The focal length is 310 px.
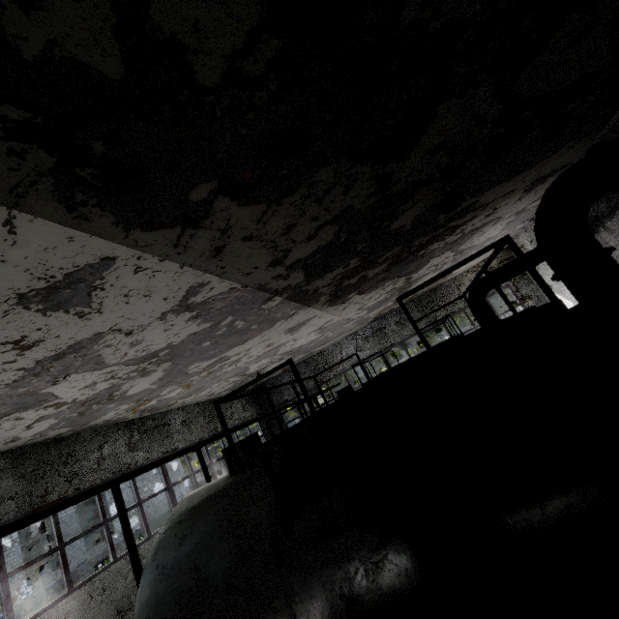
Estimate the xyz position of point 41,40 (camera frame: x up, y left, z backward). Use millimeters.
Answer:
(1710, 1704, -1965)

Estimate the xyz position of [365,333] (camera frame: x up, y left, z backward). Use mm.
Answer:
(-1494, -3507, -19516)

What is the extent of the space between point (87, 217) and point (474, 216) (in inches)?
386

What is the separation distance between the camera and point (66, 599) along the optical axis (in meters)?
8.38

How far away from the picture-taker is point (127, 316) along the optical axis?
541 centimetres

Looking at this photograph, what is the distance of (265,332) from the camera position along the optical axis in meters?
10.3

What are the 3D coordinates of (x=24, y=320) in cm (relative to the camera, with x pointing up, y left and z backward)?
(-15, 393, -427)

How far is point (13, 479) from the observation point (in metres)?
8.72

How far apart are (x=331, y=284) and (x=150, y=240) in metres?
5.69

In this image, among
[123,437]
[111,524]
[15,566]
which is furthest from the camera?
[111,524]

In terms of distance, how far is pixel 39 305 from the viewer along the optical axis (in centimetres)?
413

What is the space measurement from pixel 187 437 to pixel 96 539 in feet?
101

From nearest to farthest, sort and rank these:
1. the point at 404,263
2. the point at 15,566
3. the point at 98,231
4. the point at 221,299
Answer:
the point at 98,231, the point at 221,299, the point at 404,263, the point at 15,566

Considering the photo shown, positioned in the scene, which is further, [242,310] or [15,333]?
[242,310]

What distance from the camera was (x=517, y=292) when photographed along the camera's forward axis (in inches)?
664

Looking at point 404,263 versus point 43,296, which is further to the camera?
point 404,263

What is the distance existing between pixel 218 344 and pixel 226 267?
14.1ft

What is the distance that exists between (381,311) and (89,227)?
609 inches

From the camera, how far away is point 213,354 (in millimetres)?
9820

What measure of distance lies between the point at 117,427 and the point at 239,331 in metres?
7.40

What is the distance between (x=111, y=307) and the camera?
16.2ft

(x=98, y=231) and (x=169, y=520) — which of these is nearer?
(x=98, y=231)

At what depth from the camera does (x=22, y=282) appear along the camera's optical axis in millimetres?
3660
